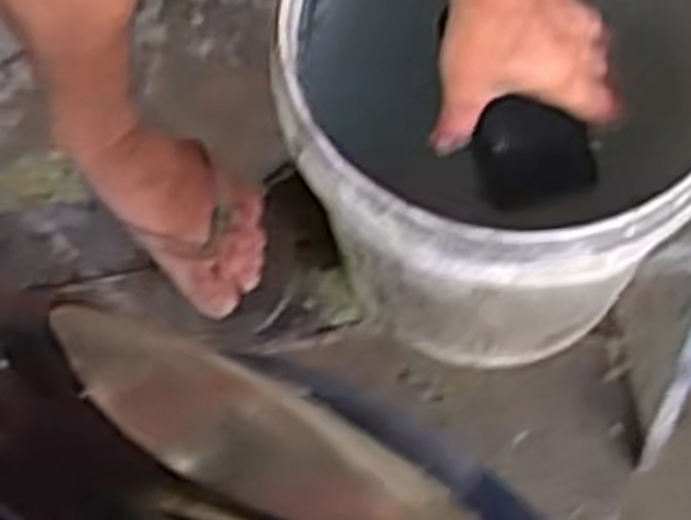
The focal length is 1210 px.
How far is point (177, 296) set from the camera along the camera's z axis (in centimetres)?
107.1

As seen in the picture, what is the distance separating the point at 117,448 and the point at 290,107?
409 mm

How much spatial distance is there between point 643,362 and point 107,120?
0.784 meters

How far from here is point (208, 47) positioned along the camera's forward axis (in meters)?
1.738

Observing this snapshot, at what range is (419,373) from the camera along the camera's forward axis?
1540 mm

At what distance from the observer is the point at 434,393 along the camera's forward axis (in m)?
1.527

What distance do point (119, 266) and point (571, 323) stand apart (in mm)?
401

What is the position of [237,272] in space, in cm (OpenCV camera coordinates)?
(-9.2, 1.1, 104.2)

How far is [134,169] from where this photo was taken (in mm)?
1071

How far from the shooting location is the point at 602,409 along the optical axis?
4.877ft

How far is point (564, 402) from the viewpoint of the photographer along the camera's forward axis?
149.5cm

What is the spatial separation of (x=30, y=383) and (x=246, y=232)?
65.6cm

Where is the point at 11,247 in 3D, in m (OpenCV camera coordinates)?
(-0.294, -0.009, 1.086)

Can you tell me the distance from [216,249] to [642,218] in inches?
16.80

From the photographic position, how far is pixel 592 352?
1.515 meters

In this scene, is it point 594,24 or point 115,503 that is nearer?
point 115,503

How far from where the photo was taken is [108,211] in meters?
1.091

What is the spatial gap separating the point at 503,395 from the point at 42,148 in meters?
0.711

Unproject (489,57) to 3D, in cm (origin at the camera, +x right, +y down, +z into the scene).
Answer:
(8.3, -11.6, 70.4)
